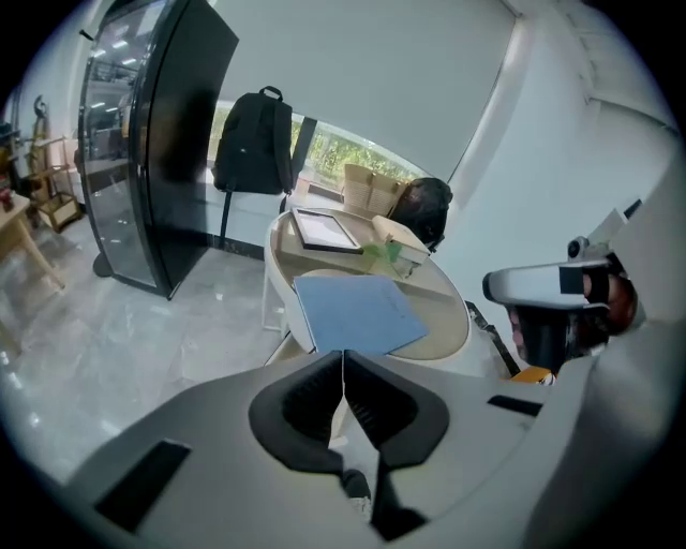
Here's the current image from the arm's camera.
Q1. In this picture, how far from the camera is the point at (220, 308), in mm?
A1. I'd say 598 millimetres.

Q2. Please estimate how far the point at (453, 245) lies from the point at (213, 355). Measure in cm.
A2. Estimated: 140.7 centimetres.

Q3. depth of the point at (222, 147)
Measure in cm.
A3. The depth is 49.4 centimetres.

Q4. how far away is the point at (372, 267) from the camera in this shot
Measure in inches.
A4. It's about 15.5 inches away.

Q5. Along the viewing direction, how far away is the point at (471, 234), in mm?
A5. I'd estimate 930 millimetres.

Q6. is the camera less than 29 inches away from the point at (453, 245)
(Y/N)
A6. N

